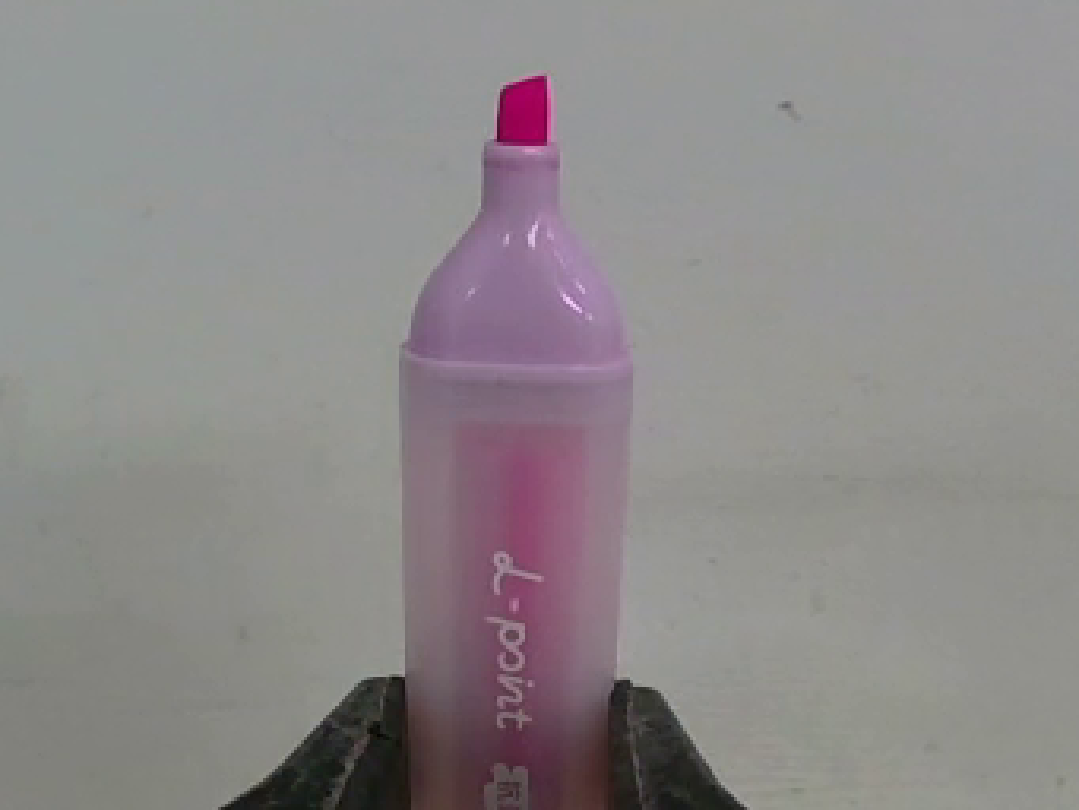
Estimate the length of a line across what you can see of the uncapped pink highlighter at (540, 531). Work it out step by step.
Actual size: about 2.3 cm
Endpoints: (403, 531), (621, 531)
Apparent size = 621 - 403 = 218 px
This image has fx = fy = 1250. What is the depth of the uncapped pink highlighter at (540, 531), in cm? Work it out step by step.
Depth = focal length * actual size / apparent size = 1250 * 2.3 / 218 = 13.2 cm
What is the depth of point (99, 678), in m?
0.328
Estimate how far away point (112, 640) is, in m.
0.332
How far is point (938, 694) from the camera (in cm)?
36.9
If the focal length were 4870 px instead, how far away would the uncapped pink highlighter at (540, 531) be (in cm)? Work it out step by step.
Depth = focal length * actual size / apparent size = 4870 * 2.3 / 218 = 51.4 cm
